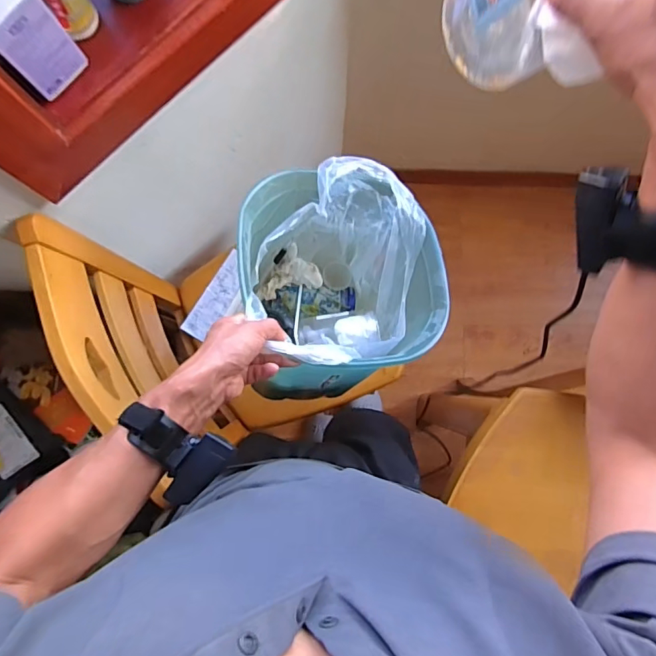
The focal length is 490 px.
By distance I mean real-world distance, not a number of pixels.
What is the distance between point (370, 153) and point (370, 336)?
0.773 m

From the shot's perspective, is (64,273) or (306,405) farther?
(306,405)

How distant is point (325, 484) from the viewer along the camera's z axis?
0.476 m

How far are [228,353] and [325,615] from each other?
0.863ft

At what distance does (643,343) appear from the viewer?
306mm

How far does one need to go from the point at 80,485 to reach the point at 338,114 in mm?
961

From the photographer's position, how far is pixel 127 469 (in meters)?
0.425

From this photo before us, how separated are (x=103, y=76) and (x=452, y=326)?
1.141m

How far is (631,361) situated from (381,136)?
111.3 centimetres

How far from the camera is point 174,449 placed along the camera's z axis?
44.8 cm

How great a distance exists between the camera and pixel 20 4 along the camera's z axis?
0.524m

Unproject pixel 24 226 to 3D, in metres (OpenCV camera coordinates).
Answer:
(-0.369, -0.120, 0.659)

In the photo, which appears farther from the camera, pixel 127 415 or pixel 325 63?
pixel 325 63

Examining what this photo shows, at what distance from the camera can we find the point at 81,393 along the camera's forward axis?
63.1 cm

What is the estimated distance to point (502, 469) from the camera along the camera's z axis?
2.369 feet

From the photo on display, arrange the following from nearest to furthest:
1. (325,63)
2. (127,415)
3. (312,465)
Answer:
(127,415) < (312,465) < (325,63)

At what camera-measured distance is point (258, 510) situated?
43.8 centimetres

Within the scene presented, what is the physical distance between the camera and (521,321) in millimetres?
1449

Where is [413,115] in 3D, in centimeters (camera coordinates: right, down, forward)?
(21.8, -51.4, 123.8)

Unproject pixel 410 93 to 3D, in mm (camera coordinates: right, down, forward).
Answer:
(203, -553, 1211)

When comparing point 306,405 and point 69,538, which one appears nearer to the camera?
point 69,538

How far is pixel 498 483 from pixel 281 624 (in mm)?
565

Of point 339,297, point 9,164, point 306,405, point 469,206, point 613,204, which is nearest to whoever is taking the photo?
point 613,204
